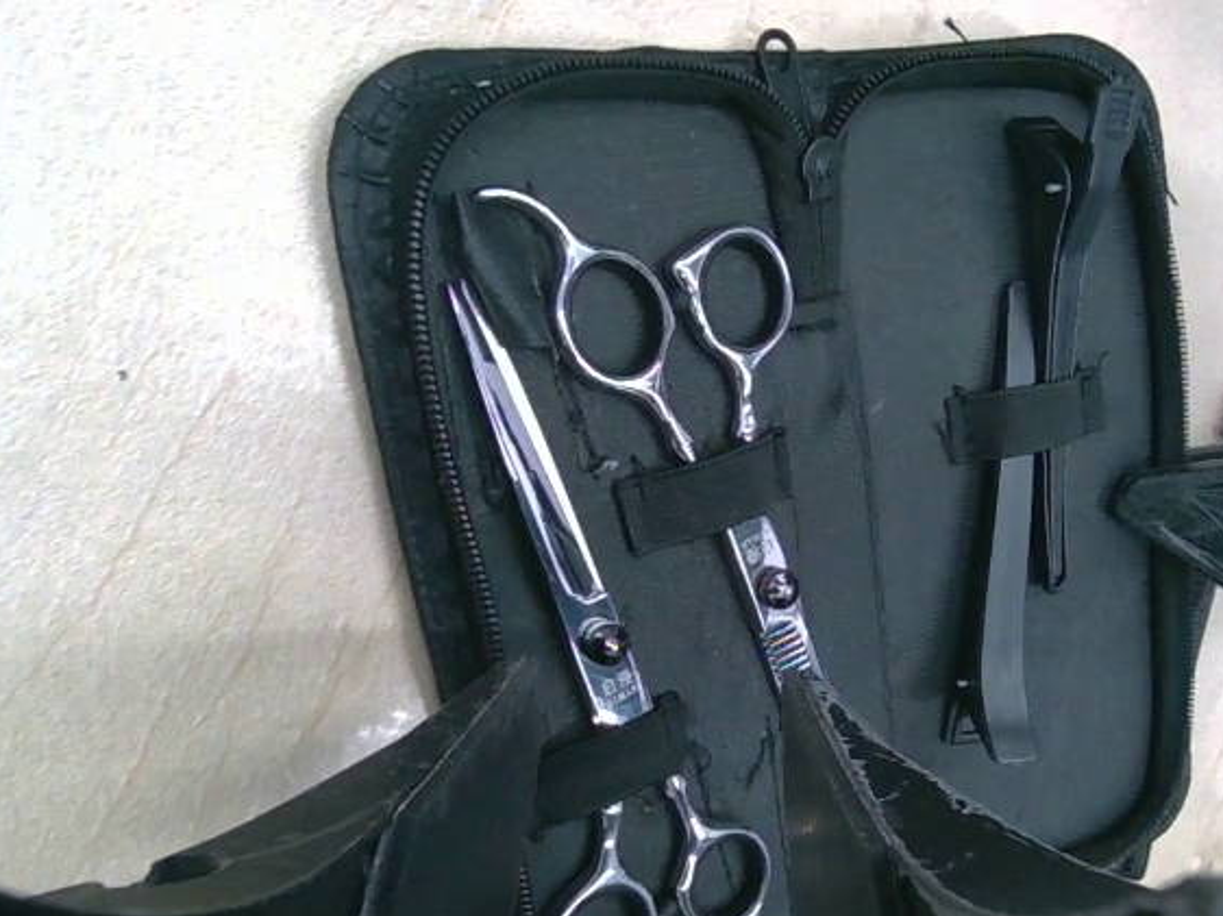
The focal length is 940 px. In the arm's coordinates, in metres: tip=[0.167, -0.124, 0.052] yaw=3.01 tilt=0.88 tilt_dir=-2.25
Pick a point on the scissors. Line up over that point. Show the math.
Scissors: pixel (621, 701)
Going straight down, the gripper lands at: (565, 637)
Offset right in the picture ≈ 0.012 m
Offset up in the picture ≈ -0.015 m
Picture right, in the arm's axes = (cos(yaw), sin(yaw)) = (cos(3.01), sin(3.01)) = (-0.991, 0.131)
Picture up, in the arm's axes = (-sin(yaw), cos(yaw)) = (-0.131, -0.991)
Move = offset right × picture right + offset up × picture up = 0.012 × (-0.991, 0.131) + (-0.015) × (-0.131, -0.991) = (-0.010, 0.016) m
New position = tip + move = (0.167, -0.124) + (-0.010, 0.016) = (0.157, -0.108) m
Length of the move = √((-0.010)² + 0.016²) = 0.019 m
Already lined up (within 0.02 m)? 0.019 < 0.02, so yes
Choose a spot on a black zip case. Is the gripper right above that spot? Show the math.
Black zip case: pixel (851, 151)
Going straight down, the gripper lands at: (565, 637)
Offset right in the picture ≈ 0.067 m
Offset up in the picture ≈ 0.099 m
Picture right, in the arm's axes = (cos(yaw), sin(yaw)) = (cos(3.01), sin(3.01)) = (-0.991, 0.131)
Picture up, in the arm's axes = (-sin(yaw), cos(yaw)) = (-0.131, -0.991)
Move = offset right × picture right + offset up × picture up = 0.067 × (-0.991, 0.131) + 0.099 × (-0.131, -0.991) = (-0.079, -0.089) m
New position = tip + move = (0.167, -0.124) + (-0.079, -0.089) = (0.088, -0.213) m
Length of the move = √((-0.079)² + (-0.089)²) = 0.119 m
Lined up (within 0.02 m)? 0.119 ≥ 0.02, so no
